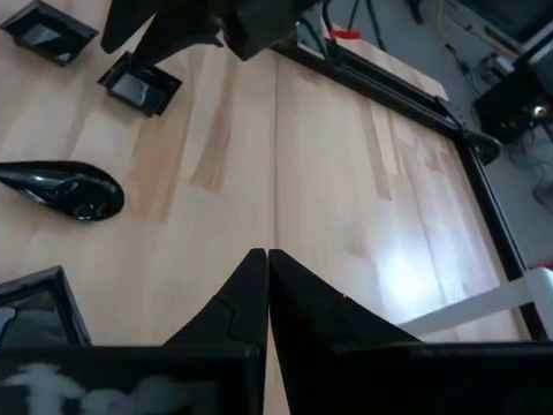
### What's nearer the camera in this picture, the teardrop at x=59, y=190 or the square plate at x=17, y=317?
The square plate.

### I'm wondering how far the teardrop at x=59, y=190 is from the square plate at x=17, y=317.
Approx. 8.8 centimeters.

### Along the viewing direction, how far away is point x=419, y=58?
Approx. 343.1 centimeters.

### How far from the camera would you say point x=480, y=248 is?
Approx. 52.5 centimeters.

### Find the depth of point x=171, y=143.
Approx. 34.2 centimeters.

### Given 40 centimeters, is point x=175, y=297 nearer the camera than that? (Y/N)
Y.

